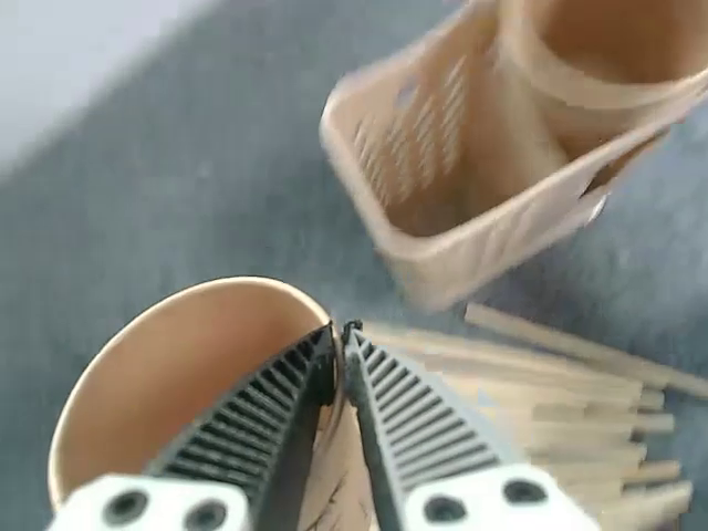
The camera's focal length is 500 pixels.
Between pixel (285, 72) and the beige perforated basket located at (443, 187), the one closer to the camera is the beige perforated basket located at (443, 187).
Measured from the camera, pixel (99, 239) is 0.40 metres away.
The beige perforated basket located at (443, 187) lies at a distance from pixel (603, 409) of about 0.17 metres.
